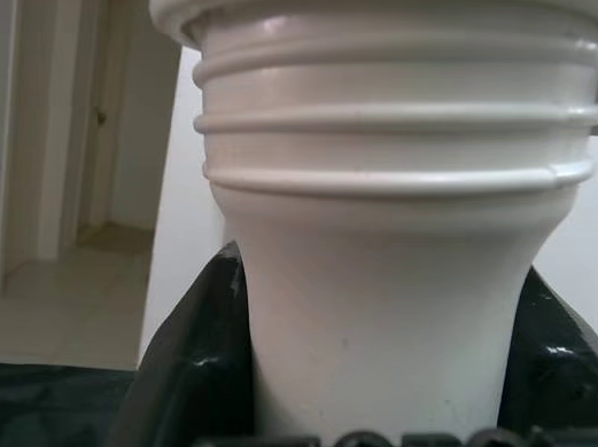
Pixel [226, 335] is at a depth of 6.1 cm.
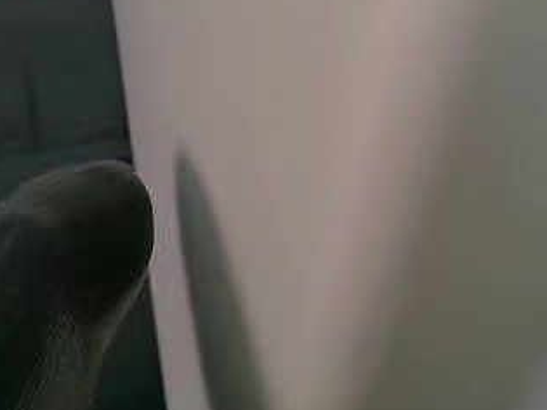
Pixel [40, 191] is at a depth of 8.0 cm.
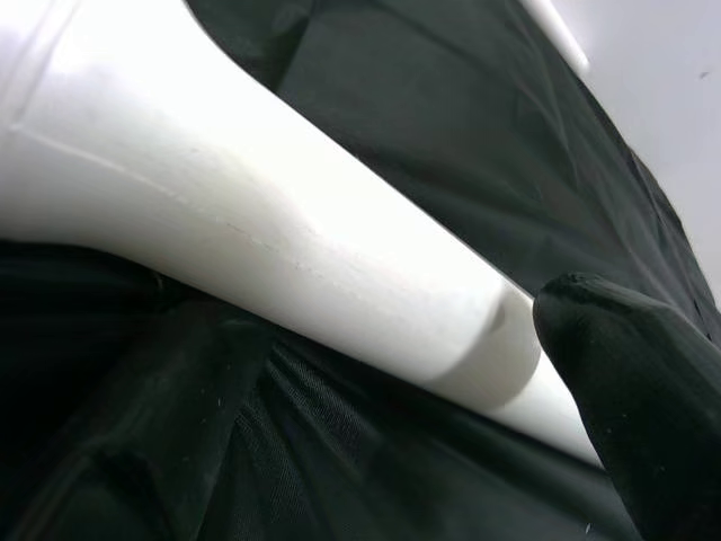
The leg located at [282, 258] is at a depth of 7.8 cm.
